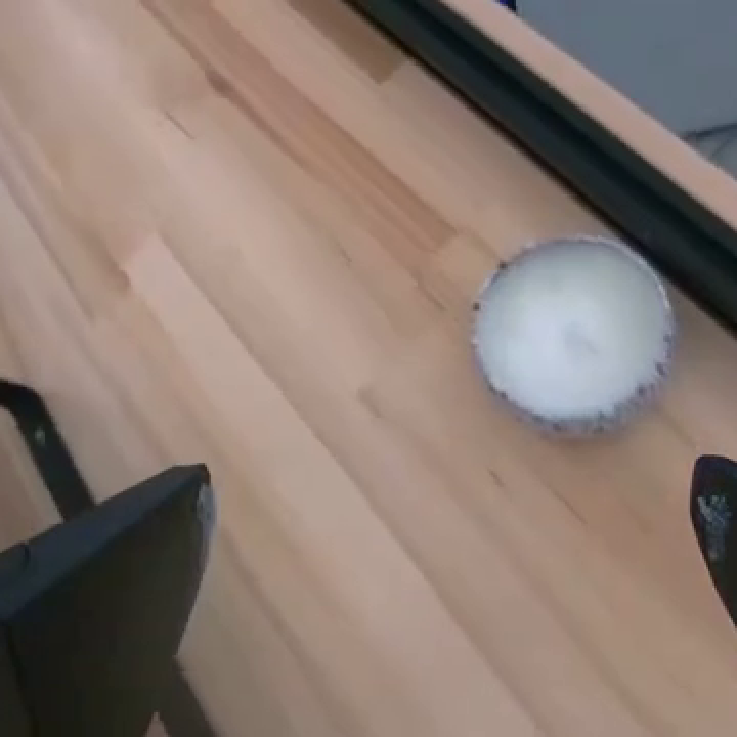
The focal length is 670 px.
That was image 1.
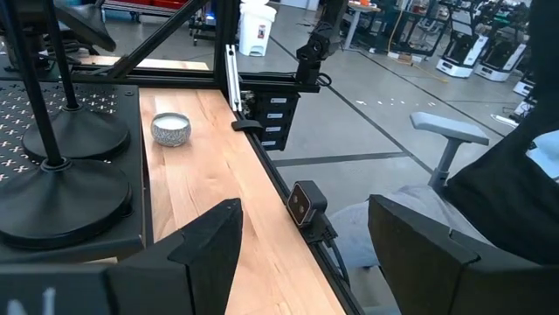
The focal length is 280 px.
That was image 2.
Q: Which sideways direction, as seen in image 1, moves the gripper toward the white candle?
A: Right
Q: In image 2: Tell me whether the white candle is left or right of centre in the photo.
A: Left
